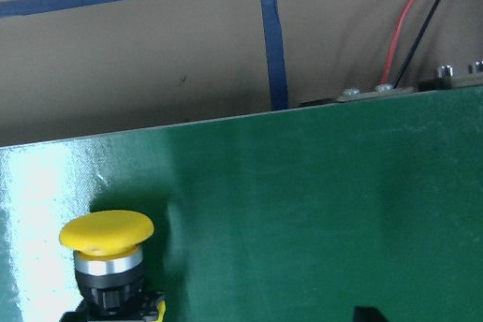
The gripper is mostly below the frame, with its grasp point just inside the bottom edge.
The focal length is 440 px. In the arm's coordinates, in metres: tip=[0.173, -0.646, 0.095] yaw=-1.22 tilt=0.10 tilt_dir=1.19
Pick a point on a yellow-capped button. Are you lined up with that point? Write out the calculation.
Yellow-capped button: pixel (109, 232)
Where the gripper would land: (217, 281)
Error right in the image ≈ -0.044 m
Error up in the image ≈ 0.029 m
Image right, in the arm's axes = (cos(yaw), sin(yaw)) = (cos(-1.22), sin(-1.22)) = (0.344, -0.939)
Image up, in the arm's axes = (-sin(yaw), cos(yaw)) = (0.939, 0.344)
Move = error right · image right + error up · image up = -0.044 · (0.344, -0.939) + 0.029 · (0.939, 0.344) = (0.012, 0.051) m
New position = tip + move = (0.173, -0.646) + (0.012, 0.051) = (0.185, -0.595) m
Length of the move = √(0.012² + 0.051²) = 0.052 m
Lined up (within 0.02 m)? 0.052 ≥ 0.02, so no
